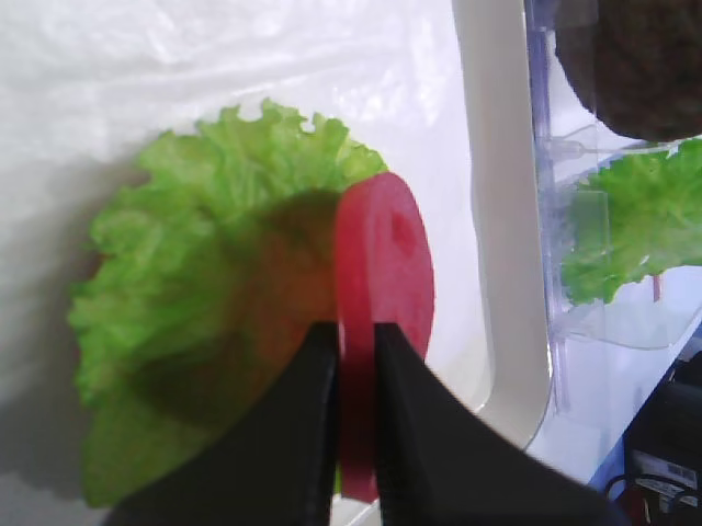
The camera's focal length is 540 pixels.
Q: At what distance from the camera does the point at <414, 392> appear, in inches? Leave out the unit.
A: 3.4
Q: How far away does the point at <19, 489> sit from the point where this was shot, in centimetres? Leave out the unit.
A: 12.2
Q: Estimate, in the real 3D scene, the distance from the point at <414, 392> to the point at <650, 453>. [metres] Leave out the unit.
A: 0.463
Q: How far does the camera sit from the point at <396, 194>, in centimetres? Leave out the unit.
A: 15.5
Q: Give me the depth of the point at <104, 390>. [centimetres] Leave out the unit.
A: 11.3
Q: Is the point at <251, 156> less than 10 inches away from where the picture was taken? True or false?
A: True.
